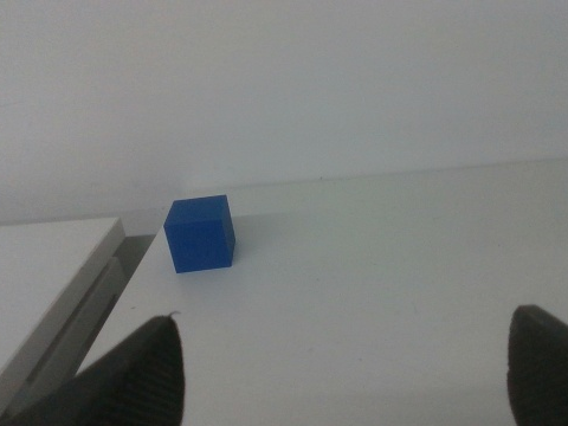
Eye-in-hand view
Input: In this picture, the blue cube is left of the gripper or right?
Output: Left.
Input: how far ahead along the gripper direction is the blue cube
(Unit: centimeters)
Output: 33.0 centimetres.
